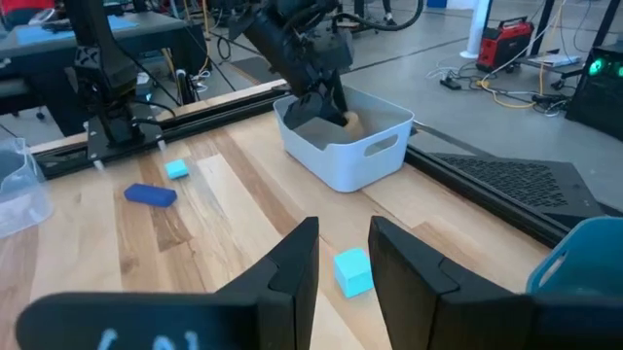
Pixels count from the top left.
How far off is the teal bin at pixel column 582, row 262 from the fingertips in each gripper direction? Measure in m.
Right 0.215 meters, down 0.105 meters, forward 0.129 meters
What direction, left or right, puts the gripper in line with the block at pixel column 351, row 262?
Right
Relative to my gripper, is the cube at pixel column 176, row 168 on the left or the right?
Left
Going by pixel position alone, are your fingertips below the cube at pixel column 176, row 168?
Yes
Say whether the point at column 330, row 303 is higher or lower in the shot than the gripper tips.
Lower
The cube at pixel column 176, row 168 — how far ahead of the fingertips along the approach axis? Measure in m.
0.372 meters
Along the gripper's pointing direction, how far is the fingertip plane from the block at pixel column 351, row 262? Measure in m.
0.158 meters
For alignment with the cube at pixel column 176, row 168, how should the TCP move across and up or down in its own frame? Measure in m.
Left 0.230 meters, down 0.106 meters
